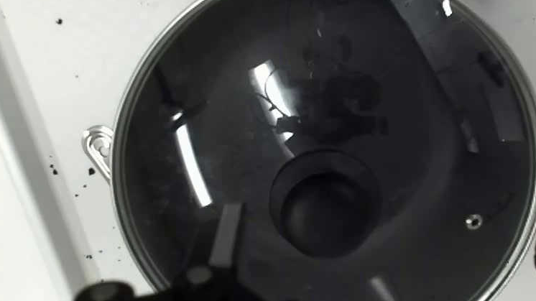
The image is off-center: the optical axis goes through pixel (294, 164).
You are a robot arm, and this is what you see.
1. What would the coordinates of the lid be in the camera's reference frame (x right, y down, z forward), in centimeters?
(8.4, 1.1, 39.6)
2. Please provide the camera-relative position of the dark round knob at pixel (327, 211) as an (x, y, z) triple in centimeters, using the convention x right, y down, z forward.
(1.7, 2.3, 25.1)
